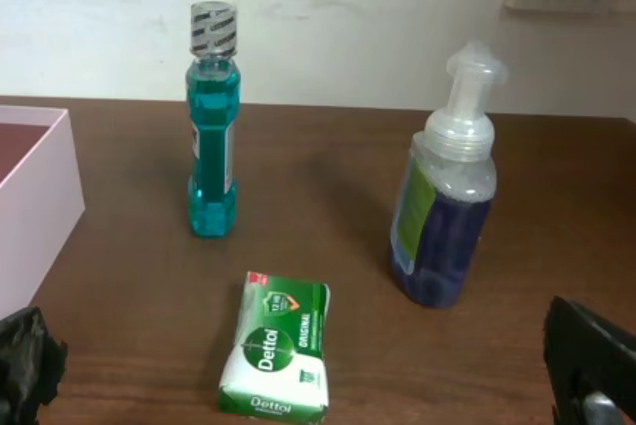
How far forward must the end effector still travel before its fingertips come level with the green soap pack @ column 273, row 381? 102 millimetres.
How far forward of the tool tip is the bottle @ column 450, row 184, along the tool axis? 190 millimetres.
Give me the in-plane correction for aiming the gripper at the green soap pack @ column 273, row 381. 3 millimetres left and 133 millimetres down.
If the jaws kept going straight ahead, would they pass within 50 millimetres of the bottle @ column 450, row 184? Reply YES or NO. NO.
